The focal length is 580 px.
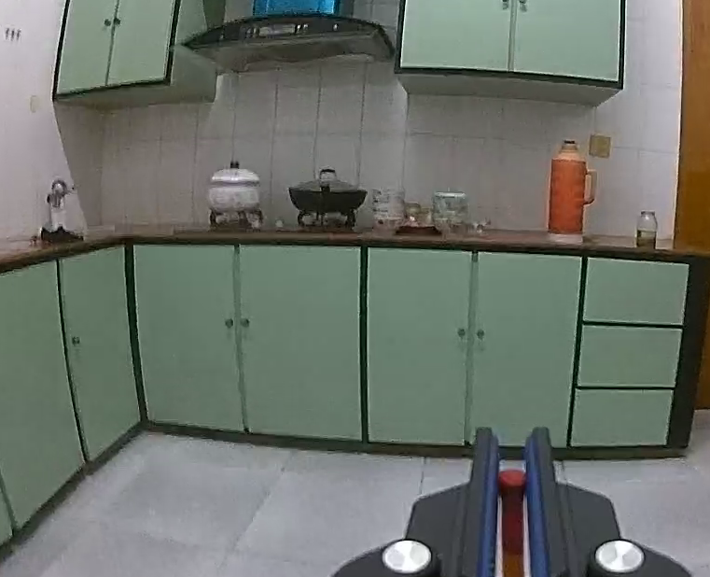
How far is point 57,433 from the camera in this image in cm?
164.2

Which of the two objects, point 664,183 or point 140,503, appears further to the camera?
point 664,183

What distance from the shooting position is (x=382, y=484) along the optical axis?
181.5cm

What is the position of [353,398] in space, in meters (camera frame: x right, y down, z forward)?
(-0.014, 0.386, 2.024)

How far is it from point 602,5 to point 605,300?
1054 millimetres

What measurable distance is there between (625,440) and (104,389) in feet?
6.270

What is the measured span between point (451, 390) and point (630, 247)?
0.785m

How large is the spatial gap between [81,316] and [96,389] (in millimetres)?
267

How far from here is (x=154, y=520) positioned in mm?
1583

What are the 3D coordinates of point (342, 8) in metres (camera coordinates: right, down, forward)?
(-0.106, -1.139, 2.176)

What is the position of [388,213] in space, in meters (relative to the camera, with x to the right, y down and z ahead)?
(0.115, -0.264, 2.020)

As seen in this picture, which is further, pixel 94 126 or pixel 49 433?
pixel 94 126

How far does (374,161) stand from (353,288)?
70.1 cm

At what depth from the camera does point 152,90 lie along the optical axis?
220.2cm

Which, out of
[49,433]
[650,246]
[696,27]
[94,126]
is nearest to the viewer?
[49,433]

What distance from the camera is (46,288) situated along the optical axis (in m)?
1.622

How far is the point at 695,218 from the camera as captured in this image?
7.056 feet

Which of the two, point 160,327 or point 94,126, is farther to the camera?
point 94,126

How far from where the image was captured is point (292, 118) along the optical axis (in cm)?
244.9

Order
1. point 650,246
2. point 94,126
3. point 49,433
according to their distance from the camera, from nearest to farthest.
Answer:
point 49,433 → point 650,246 → point 94,126

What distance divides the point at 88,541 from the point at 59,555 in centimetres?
11.1

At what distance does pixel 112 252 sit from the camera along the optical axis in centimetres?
201.0

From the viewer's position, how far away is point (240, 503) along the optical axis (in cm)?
170.0
